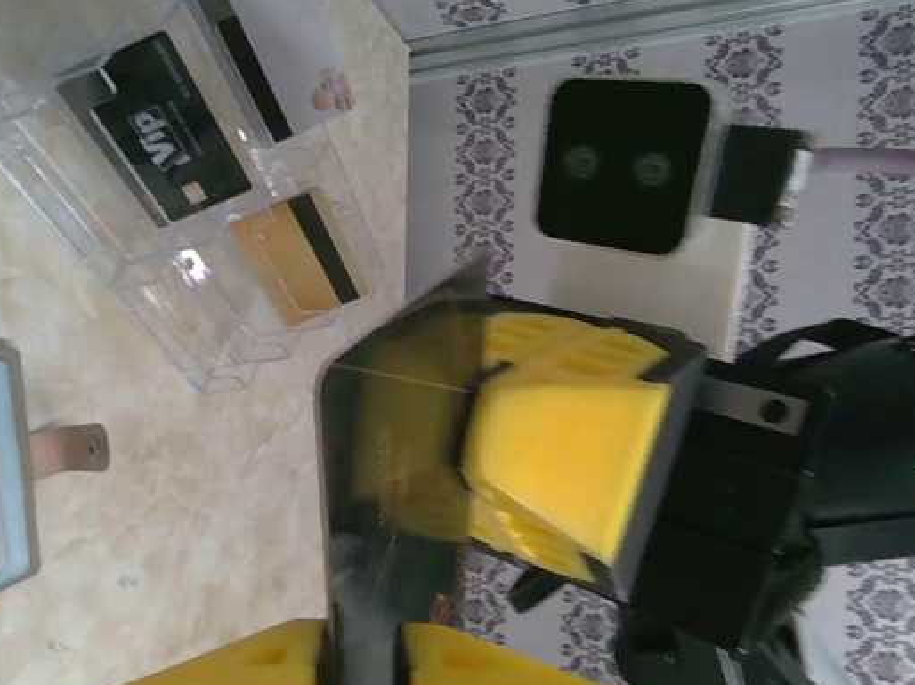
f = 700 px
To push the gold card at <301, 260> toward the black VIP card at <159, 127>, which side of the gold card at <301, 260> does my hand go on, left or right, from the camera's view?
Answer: Right.
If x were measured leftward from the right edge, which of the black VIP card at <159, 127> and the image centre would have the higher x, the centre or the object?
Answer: The object.
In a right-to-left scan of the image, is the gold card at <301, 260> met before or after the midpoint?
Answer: After.
